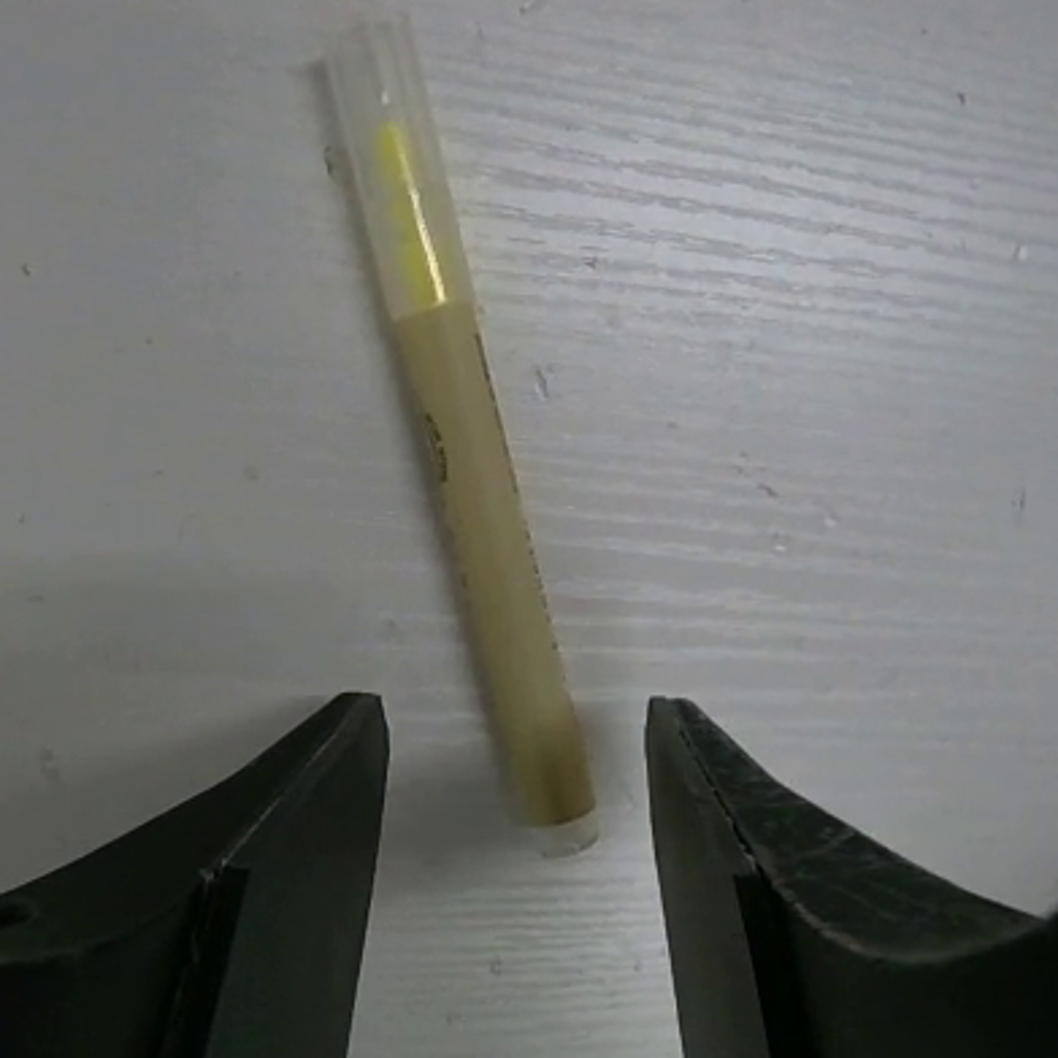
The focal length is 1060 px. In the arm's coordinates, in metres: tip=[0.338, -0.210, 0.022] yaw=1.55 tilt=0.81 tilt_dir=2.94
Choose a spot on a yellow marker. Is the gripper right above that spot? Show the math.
Yellow marker: pixel (388, 133)
Where the gripper would land: (502, 703)
Error right in the image ~ -0.016 m
Error up in the image ~ 0.083 m
Image right, in the arm's axes = (cos(yaw), sin(yaw)) = (cos(1.55), sin(1.55)) = (0.021, 1.000)
Image up, in the arm's axes = (-sin(yaw), cos(yaw)) = (-1.000, 0.021)
Move = error right * image right + error up * image up = -0.016 * (0.021, 1.000) + 0.083 * (-1.000, 0.021) = (-0.083, -0.014) m
Target = tip + move = (0.338, -0.210) + (-0.083, -0.014) = (0.255, -0.224) m
Length of the move = sqrt((-0.083)**2 + (-0.014)**2) = 0.084 m
Lined up (within 0.02 m)? 0.084 >= 0.02, so no
